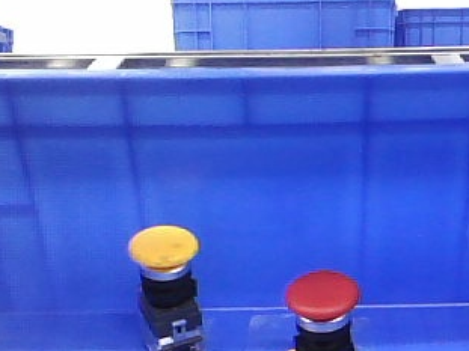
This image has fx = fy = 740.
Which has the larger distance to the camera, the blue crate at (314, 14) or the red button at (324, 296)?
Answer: The blue crate
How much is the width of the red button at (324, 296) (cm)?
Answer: 3.7cm
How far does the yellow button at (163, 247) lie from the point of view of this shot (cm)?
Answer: 41.8cm
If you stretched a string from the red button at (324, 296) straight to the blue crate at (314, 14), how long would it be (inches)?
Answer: 46.4in
